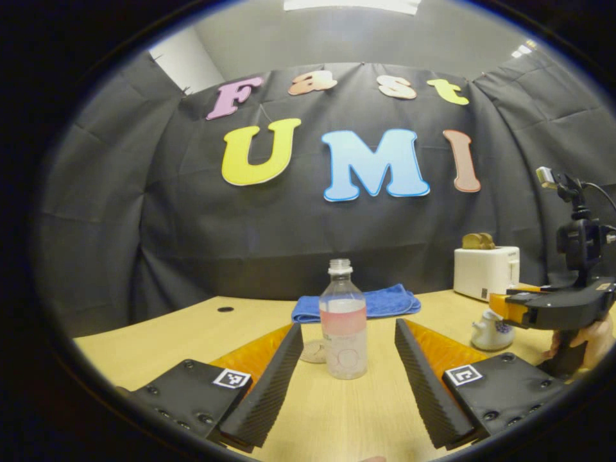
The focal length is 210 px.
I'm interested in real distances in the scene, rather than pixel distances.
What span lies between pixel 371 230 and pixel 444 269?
1.062 feet

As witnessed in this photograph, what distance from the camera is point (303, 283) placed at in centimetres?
67.2

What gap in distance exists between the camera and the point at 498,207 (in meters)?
0.580

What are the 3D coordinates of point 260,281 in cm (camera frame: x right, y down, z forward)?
(-17.4, 20.0, 69.7)

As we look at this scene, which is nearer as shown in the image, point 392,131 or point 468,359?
point 468,359

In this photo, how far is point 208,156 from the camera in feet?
2.557

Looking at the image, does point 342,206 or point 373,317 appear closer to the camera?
point 373,317

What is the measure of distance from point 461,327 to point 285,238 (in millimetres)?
596

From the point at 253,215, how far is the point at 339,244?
0.323 metres

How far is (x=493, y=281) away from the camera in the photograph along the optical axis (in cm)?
37.3

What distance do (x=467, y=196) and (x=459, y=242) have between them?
215 millimetres

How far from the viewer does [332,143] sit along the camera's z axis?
70.0 cm

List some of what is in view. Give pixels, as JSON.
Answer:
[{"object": "bench", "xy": [142, 339]}]

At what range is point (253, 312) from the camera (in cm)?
57.2

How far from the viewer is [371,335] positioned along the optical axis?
0.371 meters

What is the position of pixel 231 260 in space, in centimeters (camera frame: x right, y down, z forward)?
(-28.7, 12.2, 71.7)

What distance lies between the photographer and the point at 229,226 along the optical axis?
2.383ft

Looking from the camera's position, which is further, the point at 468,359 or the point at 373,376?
the point at 373,376
